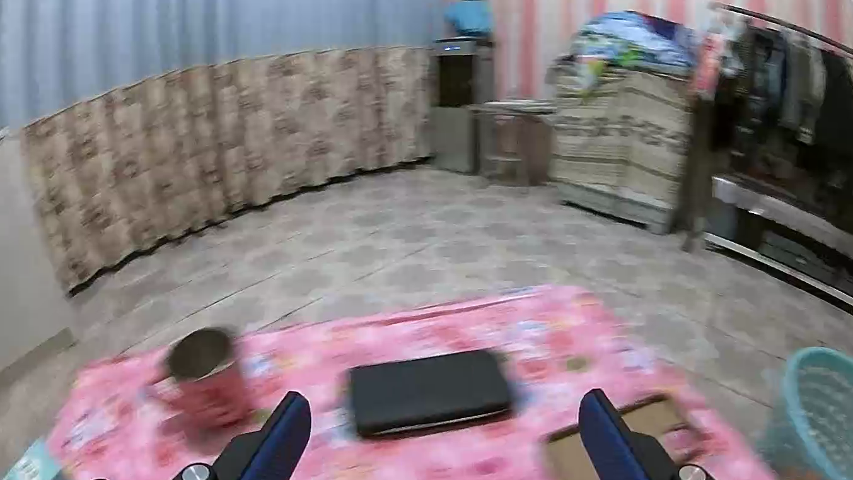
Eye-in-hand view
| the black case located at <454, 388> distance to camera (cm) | 34.1 |
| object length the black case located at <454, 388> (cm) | 14.2 |
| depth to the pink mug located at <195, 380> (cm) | 26.3 |
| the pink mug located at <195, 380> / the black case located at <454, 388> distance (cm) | 22.4 |
